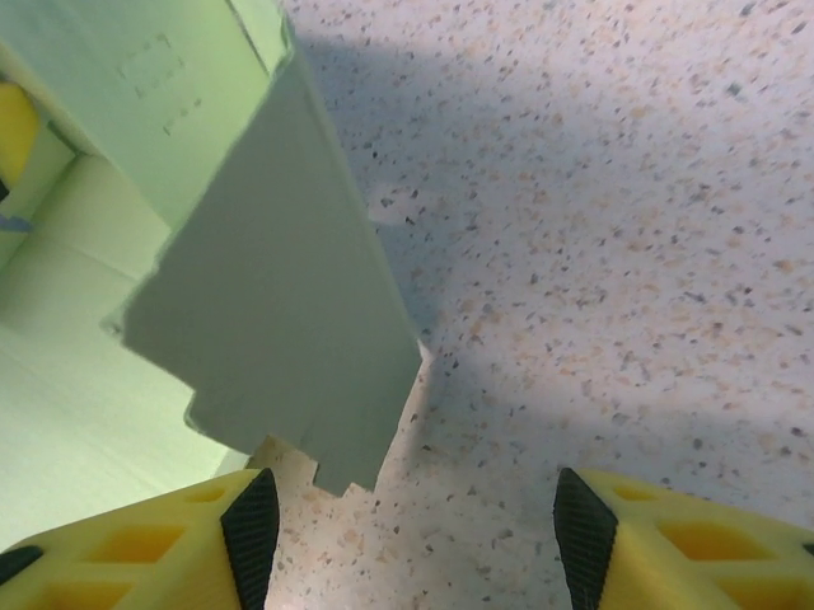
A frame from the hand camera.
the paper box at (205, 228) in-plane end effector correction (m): 0.03 left, 0.05 up
